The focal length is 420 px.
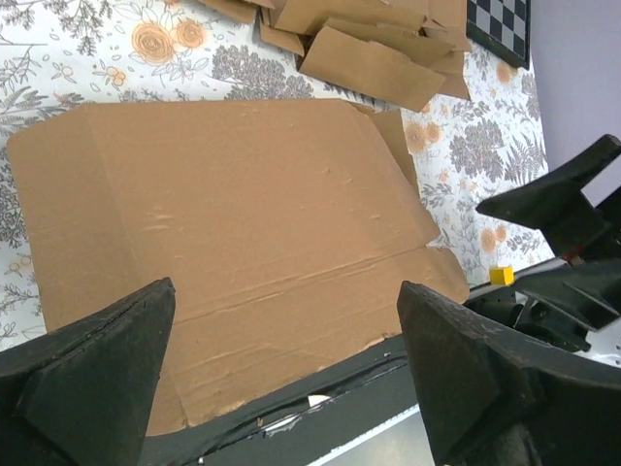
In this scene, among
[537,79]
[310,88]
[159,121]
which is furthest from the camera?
[537,79]

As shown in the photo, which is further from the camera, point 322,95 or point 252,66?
point 322,95

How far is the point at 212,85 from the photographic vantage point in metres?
0.425

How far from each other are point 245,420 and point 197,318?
0.214 meters

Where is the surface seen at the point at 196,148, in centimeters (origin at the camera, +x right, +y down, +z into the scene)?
(-9.0, -6.7, 32.5)

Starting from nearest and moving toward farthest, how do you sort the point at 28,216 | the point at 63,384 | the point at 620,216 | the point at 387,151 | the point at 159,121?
1. the point at 63,384
2. the point at 28,216
3. the point at 159,121
4. the point at 620,216
5. the point at 387,151

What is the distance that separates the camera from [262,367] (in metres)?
0.258

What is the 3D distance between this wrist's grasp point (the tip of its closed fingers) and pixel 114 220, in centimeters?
16.7

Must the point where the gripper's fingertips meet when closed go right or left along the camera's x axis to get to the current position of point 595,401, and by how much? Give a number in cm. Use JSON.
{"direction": "right", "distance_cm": 4.5}

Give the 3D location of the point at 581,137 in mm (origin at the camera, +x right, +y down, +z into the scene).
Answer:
(496, -175, 780)

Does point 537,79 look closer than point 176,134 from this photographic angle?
No

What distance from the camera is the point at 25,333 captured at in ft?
1.046

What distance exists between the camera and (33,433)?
0.066 m

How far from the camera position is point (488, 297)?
647 millimetres

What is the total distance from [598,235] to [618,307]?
67 mm

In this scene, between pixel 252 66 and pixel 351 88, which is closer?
pixel 252 66

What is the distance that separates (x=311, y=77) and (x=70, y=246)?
0.347 metres

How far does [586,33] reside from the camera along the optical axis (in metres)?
0.753

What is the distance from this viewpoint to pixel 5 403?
0.059m

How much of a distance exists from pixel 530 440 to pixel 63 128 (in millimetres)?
322

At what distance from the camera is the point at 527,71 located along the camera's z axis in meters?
0.796

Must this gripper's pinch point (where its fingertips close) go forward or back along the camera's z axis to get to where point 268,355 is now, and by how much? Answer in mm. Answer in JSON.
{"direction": "forward", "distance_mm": 116}

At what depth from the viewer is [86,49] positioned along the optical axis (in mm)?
359

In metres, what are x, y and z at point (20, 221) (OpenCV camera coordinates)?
(-0.232, -0.009, 0.322)

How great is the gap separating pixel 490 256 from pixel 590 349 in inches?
8.28

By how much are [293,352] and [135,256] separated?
119 millimetres

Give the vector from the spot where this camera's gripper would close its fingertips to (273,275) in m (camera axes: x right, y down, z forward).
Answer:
(-0.019, 0.010, 0.150)
